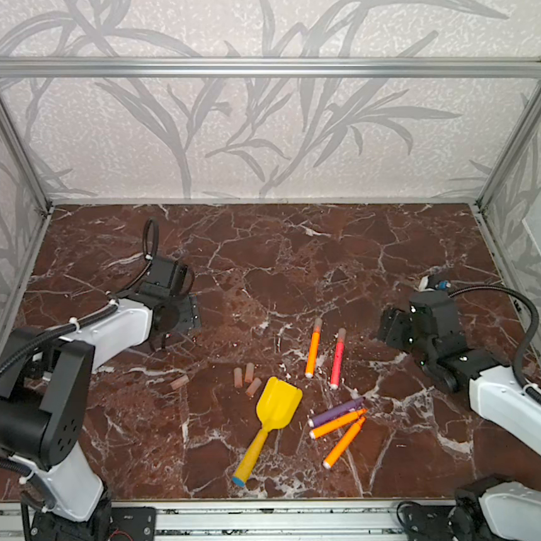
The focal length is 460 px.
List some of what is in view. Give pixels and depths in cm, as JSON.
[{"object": "yellow toy shovel", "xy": [278, 404], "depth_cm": 88.2}, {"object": "aluminium mounting rail", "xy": [184, 530], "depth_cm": 76.8}]
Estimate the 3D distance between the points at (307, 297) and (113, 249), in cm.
48.6
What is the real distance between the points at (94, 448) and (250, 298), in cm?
42.9
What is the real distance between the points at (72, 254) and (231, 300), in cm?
41.5
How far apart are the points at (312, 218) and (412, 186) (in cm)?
29.9
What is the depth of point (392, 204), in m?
1.25
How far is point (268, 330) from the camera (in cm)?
100.0
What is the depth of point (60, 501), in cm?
58.7
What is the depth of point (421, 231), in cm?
118.4
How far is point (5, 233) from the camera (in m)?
1.11
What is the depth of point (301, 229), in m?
1.18
